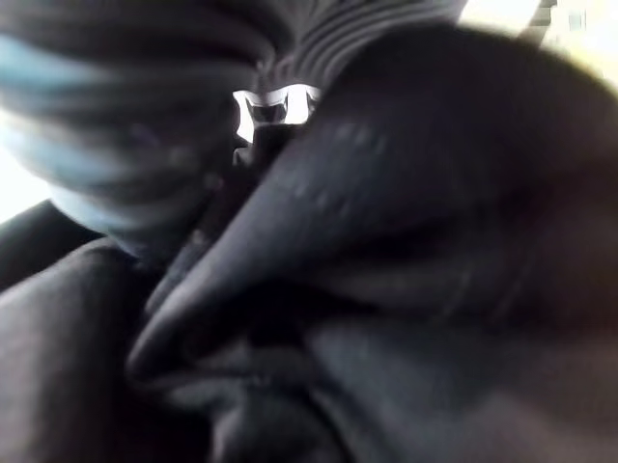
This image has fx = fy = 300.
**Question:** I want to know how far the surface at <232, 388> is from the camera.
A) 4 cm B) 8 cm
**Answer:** B

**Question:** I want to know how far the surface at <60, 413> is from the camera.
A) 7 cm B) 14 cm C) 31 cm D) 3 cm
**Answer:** A

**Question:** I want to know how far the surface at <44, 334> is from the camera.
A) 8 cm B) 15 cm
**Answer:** A

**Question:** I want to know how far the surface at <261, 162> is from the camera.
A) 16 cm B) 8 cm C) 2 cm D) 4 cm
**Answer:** B

